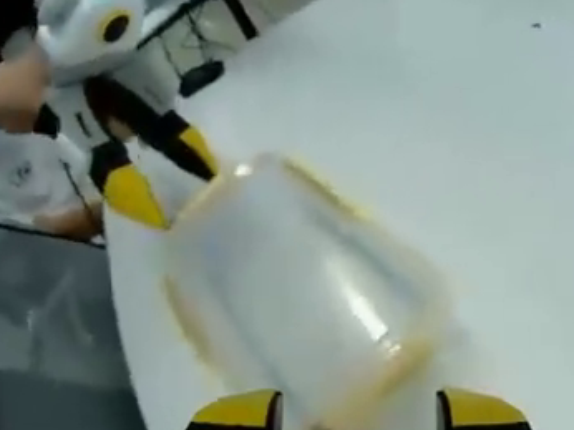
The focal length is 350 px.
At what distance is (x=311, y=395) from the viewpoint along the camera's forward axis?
0.201m

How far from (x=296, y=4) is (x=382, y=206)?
148.69 inches

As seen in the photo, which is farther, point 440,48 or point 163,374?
point 440,48

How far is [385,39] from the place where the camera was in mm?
423

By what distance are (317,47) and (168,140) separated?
0.334m

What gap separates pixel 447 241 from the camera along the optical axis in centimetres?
21.6

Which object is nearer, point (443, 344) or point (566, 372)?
point (566, 372)

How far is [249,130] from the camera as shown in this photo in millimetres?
424

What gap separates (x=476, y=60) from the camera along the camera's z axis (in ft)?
1.025

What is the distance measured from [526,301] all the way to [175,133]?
0.893 feet

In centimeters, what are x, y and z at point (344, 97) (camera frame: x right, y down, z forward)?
(6.0, -13.2, 37.3)

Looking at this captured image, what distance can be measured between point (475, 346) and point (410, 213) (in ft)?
0.355

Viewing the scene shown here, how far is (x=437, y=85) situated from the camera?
31.6 centimetres

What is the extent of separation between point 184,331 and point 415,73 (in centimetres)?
34.5

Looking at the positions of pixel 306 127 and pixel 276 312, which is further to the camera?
pixel 306 127

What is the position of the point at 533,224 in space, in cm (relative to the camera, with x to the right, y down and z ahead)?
(15.9, 0.6, 18.9)

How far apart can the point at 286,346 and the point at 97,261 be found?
0.332 meters

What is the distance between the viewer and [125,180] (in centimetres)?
21.1

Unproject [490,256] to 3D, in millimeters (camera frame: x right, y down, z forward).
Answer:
(127, 26, 194)

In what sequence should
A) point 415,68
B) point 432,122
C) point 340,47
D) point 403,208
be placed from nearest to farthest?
point 403,208, point 432,122, point 415,68, point 340,47

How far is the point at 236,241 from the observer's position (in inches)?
12.46

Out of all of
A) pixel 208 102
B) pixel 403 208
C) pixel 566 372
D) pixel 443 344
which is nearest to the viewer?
pixel 566 372

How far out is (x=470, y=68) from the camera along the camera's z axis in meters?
0.308
